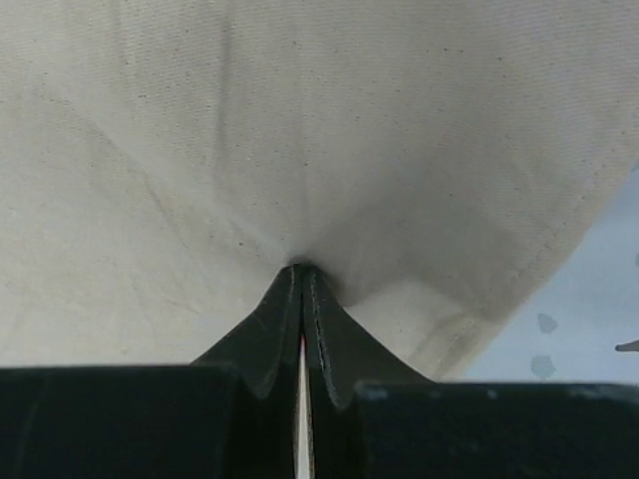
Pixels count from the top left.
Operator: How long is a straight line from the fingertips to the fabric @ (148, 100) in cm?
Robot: 6.4
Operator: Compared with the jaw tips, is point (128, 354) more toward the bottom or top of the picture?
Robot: bottom
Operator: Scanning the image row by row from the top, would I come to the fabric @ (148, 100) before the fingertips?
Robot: yes
